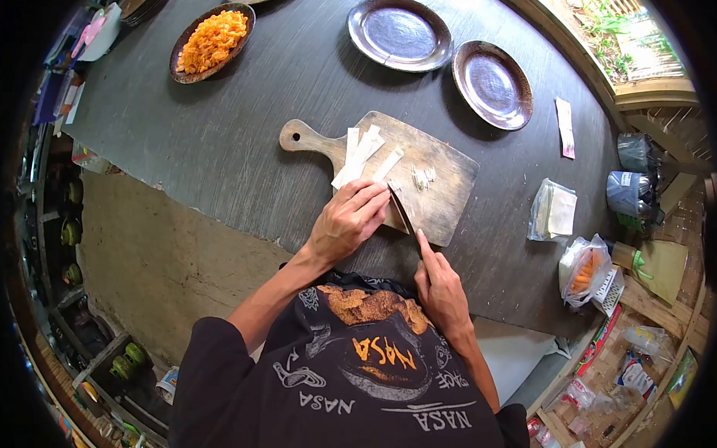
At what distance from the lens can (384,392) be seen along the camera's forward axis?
6.72 inches

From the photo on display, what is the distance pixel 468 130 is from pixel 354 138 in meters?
0.209

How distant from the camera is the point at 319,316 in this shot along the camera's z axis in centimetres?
28.3

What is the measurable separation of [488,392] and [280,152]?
0.564 m

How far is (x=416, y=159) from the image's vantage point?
0.354m

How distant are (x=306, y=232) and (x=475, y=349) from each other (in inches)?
13.80

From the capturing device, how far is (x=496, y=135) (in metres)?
0.372

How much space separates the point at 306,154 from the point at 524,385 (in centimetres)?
121.9

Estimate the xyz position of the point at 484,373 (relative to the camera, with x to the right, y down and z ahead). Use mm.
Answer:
(229, 268, 317)

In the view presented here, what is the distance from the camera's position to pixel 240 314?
0.326 metres

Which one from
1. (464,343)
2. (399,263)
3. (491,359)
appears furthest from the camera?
(491,359)

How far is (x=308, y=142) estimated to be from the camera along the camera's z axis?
0.335 meters

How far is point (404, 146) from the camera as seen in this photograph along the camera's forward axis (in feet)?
1.143

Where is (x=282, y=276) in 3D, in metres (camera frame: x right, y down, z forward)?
(-0.117, 0.080, 0.343)

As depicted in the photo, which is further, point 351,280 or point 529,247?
point 529,247

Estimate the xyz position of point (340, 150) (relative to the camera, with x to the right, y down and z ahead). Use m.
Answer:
(-0.028, -0.111, 0.341)

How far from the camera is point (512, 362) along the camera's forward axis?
0.627m

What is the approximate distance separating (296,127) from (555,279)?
704 mm

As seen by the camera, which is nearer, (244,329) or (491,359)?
(244,329)

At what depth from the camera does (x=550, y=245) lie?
17.27 inches

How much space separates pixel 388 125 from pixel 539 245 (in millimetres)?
436

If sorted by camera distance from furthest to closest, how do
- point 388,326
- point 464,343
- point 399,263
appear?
point 399,263
point 464,343
point 388,326
